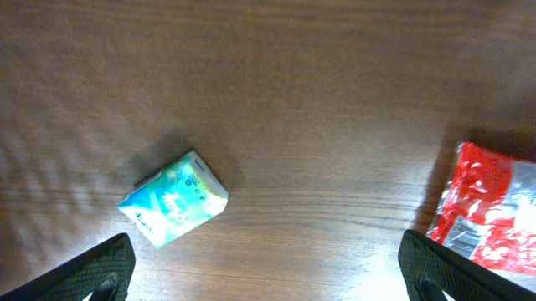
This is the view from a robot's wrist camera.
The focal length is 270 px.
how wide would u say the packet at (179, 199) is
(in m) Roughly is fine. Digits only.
0.05
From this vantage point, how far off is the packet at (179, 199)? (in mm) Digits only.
213
